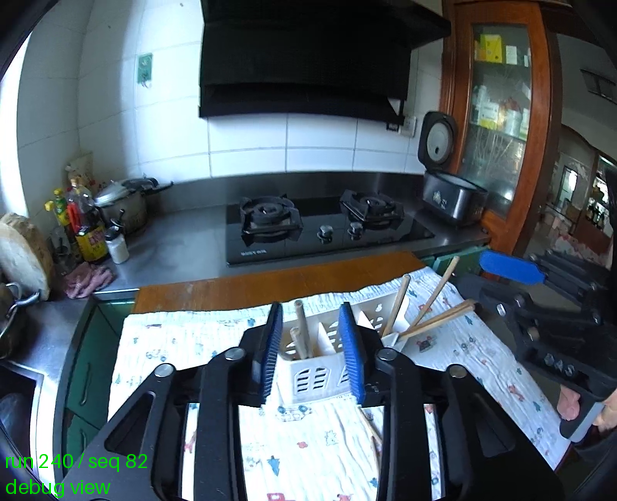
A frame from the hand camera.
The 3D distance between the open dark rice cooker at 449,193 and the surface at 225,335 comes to 97.4 centimetres.
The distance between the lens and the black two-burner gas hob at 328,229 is 75.3 centimetres.
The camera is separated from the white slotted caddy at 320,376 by 26.3 centimetres.
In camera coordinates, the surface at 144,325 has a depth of 39.0 centimetres.
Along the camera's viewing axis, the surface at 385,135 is 104.3 centimetres out.
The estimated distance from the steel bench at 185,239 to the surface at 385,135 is 100.0 centimetres.
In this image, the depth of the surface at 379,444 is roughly 24.0 centimetres.
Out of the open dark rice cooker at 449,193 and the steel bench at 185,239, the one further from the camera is the open dark rice cooker.
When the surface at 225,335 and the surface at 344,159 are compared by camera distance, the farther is the surface at 344,159.
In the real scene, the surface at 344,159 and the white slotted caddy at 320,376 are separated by 99.2 centimetres, point to point.
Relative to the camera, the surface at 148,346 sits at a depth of 35.0 centimetres.
